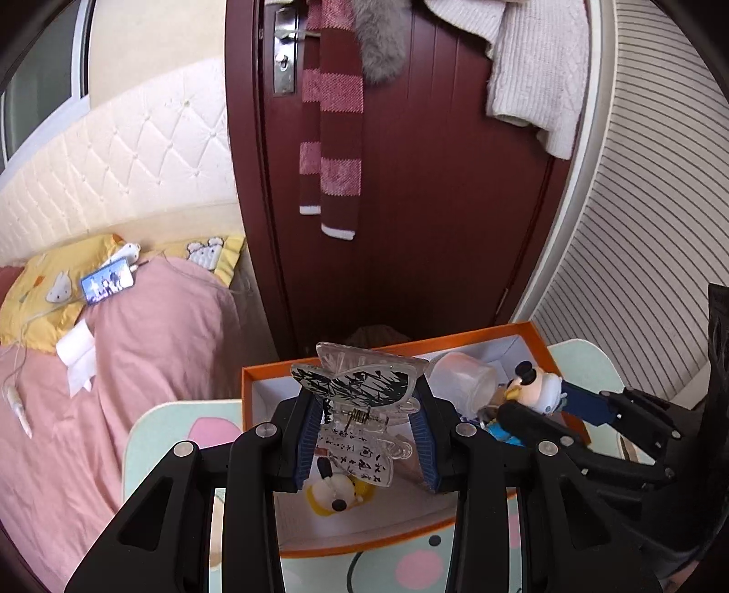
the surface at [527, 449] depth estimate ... 0.068 m
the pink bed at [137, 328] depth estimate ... 0.400 m
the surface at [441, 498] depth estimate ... 0.178 m
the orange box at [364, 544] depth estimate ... 0.111 m
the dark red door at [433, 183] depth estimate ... 0.569 m
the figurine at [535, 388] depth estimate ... 0.133 m
